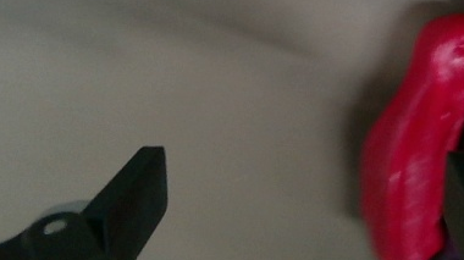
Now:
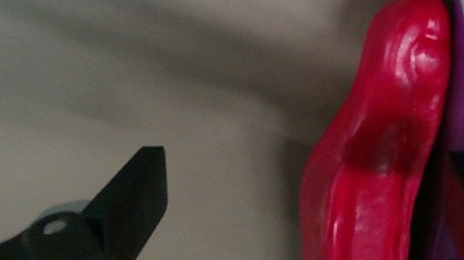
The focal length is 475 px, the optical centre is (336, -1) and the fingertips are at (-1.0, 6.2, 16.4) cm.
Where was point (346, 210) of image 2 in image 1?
[400, 168]
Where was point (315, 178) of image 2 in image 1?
[375, 146]
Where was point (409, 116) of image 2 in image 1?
[448, 102]
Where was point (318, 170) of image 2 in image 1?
[377, 140]
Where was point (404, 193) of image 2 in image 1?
[444, 155]
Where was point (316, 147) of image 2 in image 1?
[376, 122]
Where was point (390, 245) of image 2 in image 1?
[433, 191]
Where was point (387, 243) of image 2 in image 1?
[431, 190]
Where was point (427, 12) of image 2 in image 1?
[462, 28]
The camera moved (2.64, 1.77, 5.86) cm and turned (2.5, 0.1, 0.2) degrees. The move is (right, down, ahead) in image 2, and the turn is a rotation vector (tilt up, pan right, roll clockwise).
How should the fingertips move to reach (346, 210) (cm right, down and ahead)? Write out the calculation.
Match in image 1: (400, 168)
Lens distortion: small
With the camera's turn undone = (400, 168) rotated by (-2.5, -0.1, -0.2) degrees = (401, 191)
Parallax in x = 401 − 346 = 55 px
Pixels from centre = 401 − 336 = 65 px
Depth = (focal length × move right − pixels from centre × move ahead) ÷ parallax = (475 × 2.64 − 65 × 5.86) ÷ 55 = (1254 − 380.9) ÷ 55 = 873.1 ÷ 55 = 15.9 cm
Right of the camera = (x − centre x) × depth ÷ focal length = (346 − 336) × 15.9 ÷ 475 = 0.3 cm
Down from the camera = (y − centre y) × depth ÷ focal length = (210 − (-1)) × 15.9 ÷ 475 = 7.1 cm
From the fingertips = (right, down, depth) − fingertips = (0.3, 7.1, 15.9) − (-1.0, 6.2, 16.4) = (1.3, 0.9, -0.5) cm
Between the fingers? yes
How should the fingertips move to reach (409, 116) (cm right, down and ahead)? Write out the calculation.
Match in image 1: (448, 102)
Lens distortion: small
With the camera's turn undone = (448, 102) rotated by (-2.5, -0.1, -0.2) degrees = (449, 123)
Parallax in x = 449 − 409 = 40 px
Pixels from centre = 449 − 336 = 113 px
Depth = (focal length × move right − pixels from centre × move ahead) ÷ parallax = (475 × 2.64 − 113 × 5.86) ÷ 40 = (1254 − 662.18) ÷ 40 = 591.82 ÷ 40 = 14.8 cm
Right of the camera = (x − centre x) × depth ÷ focal length = (409 − 336) × 14.8 ÷ 475 = 2.3 cm
Down from the camera = (y − centre y) × depth ÷ focal length = (116 − (-1)) × 14.8 ÷ 475 = 3.6 cm
From the fingertips = (right, down, depth) − fingertips = (2.3, 3.6, 14.8) − (-1.0, 6.2, 16.4) = (3.3, -2.6, -1.6) cm
Between the fingers? no
